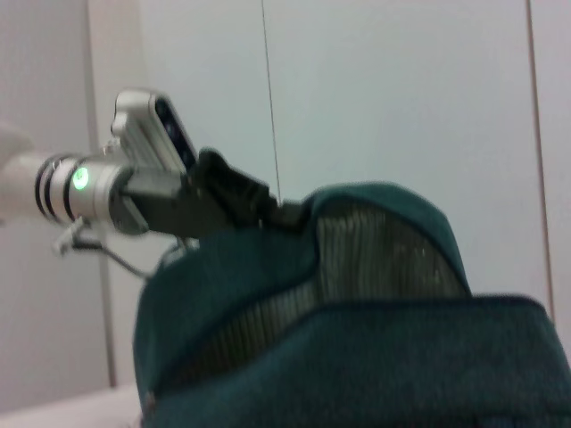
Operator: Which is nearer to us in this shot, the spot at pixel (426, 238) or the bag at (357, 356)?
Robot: The bag at (357, 356)
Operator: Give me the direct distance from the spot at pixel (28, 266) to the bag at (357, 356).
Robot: About 115.8 centimetres
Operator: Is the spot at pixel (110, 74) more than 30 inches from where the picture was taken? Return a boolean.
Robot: True
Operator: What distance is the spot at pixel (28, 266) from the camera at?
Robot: About 122.3 centimetres
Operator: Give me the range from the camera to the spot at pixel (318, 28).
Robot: About 66.5 centimetres
